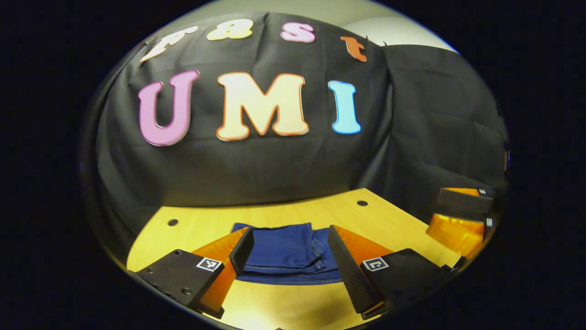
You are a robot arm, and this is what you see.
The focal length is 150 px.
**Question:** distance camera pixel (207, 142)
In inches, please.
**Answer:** I'd estimate 17.4 in.

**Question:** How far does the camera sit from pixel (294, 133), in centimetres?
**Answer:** 52.9 cm, roughly.

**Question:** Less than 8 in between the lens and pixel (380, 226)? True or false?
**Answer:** False

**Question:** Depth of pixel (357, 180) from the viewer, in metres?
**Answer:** Around 0.733 m.

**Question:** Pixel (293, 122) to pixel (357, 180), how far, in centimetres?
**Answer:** roughly 49.1 cm

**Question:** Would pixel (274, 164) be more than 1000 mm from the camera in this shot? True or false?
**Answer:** False

